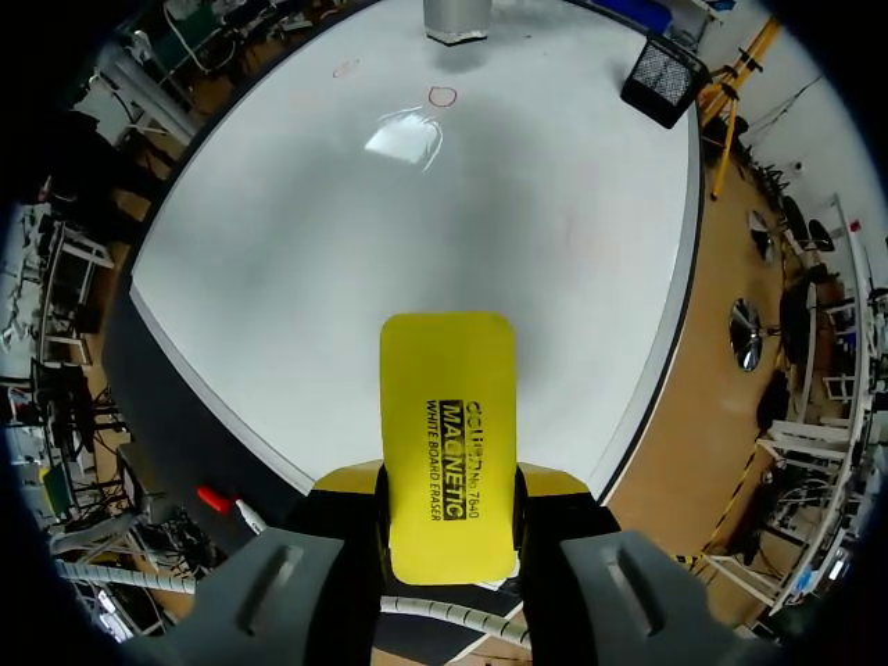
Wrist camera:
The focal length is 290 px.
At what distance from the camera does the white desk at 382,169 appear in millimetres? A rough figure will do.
202
